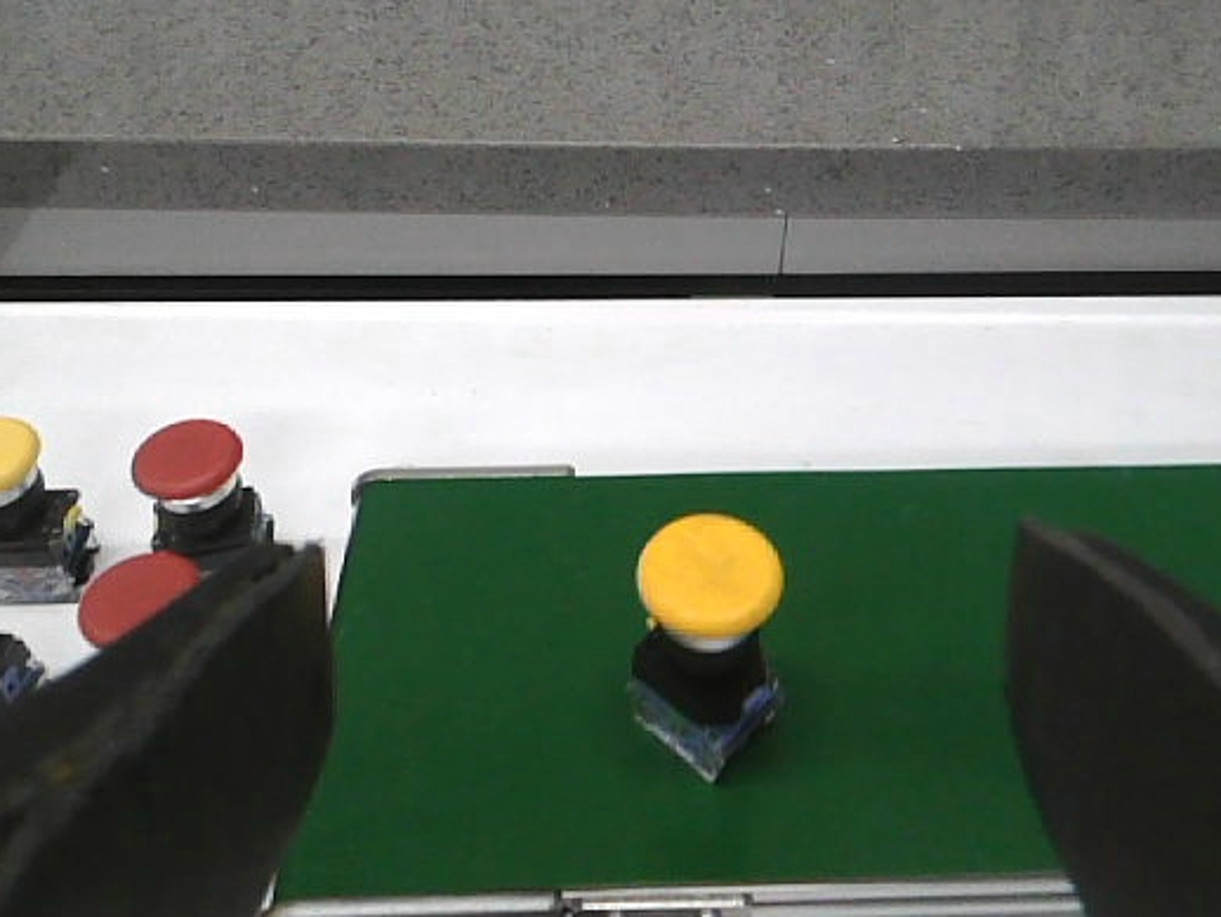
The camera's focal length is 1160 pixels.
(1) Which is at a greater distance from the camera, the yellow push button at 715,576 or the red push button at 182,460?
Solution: red push button
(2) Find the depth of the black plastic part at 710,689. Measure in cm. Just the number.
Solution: 32.4
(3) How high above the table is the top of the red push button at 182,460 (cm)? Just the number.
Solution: 7.5
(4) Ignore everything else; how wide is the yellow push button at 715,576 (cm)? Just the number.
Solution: 3.8
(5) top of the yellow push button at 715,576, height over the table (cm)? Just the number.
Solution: 14.2
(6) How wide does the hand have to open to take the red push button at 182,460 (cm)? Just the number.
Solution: 3.7
